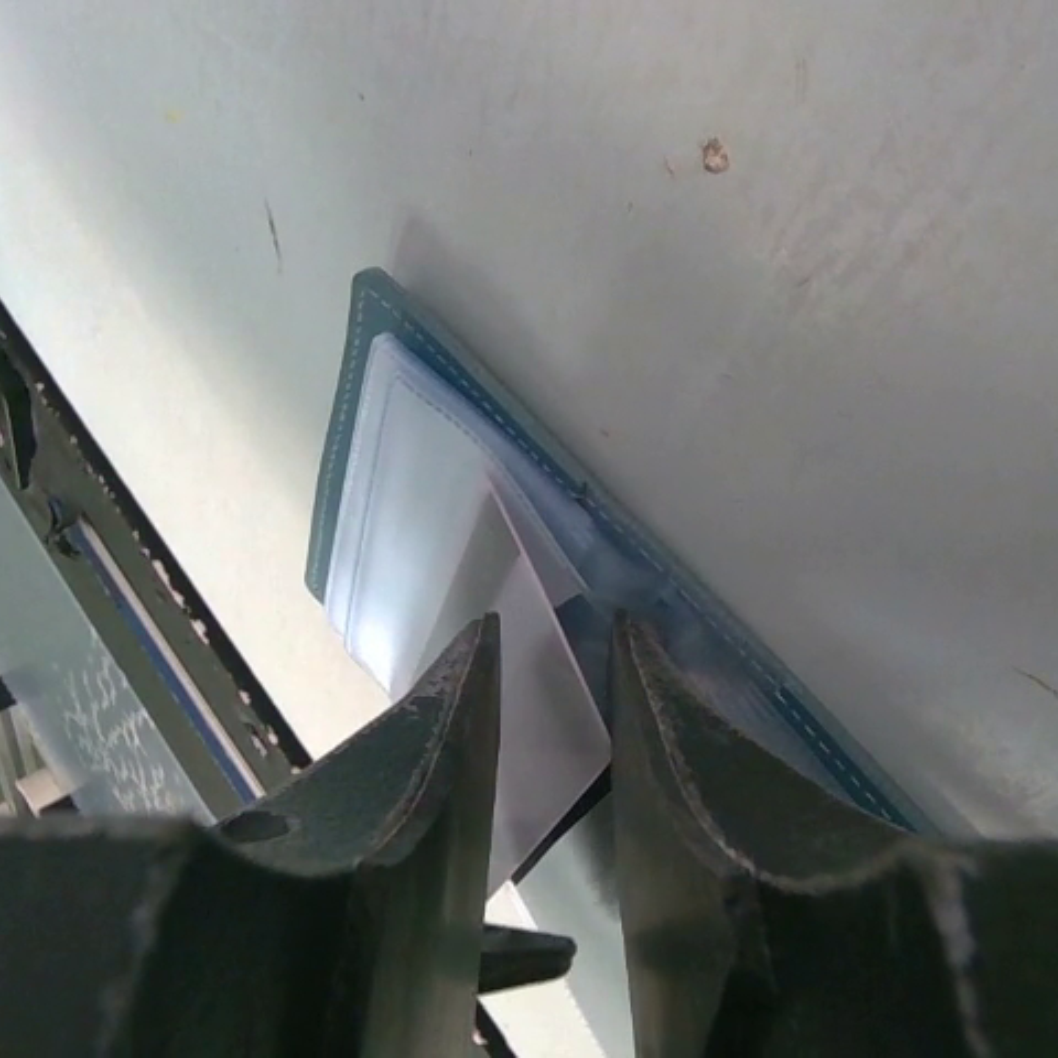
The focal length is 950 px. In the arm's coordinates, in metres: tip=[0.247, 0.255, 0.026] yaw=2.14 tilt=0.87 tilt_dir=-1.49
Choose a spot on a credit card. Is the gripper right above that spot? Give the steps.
Credit card: at (530, 585)
Spot straight below the gripper: (561, 632)
Error right in the picture ≈ -0.008 m
Error up in the picture ≈ 0.004 m
Picture right, in the arm's axes = (cos(yaw), sin(yaw)) = (cos(2.14), sin(2.14)) = (-0.539, 0.842)
Picture up, in the arm's axes = (-sin(yaw), cos(yaw)) = (-0.842, -0.539)
Move = error right × picture right + error up × picture up = -0.008 × (-0.539, 0.842) + 0.004 × (-0.842, -0.539) = (0.001, -0.009) m
New position = tip + move = (0.247, 0.255) + (0.001, -0.009) = (0.248, 0.246) m
Distance to move = √(0.001² + (-0.009)²) = 0.009 m
Lined up (within 0.02 m)? 0.009 < 0.02, so yes
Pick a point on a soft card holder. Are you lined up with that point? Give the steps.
Soft card holder: at (395, 472)
Spot straight below the gripper: (561, 632)
Error right in the picture ≈ -0.050 m
Error up in the picture ≈ 0.008 m
Picture right, in the arm's axes = (cos(yaw), sin(yaw)) = (cos(2.14), sin(2.14)) = (-0.539, 0.842)
Picture up, in the arm's axes = (-sin(yaw), cos(yaw)) = (-0.842, -0.539)
Move = error right × picture right + error up × picture up = -0.050 × (-0.539, 0.842) + 0.008 × (-0.842, -0.539) = (0.020, -0.046) m
New position = tip + move = (0.247, 0.255) + (0.020, -0.046) = (0.267, 0.209) m
Distance to move = √(0.020² + (-0.046)²) = 0.050 m
Lined up (within 0.02 m)? 0.050 ≥ 0.02, so no
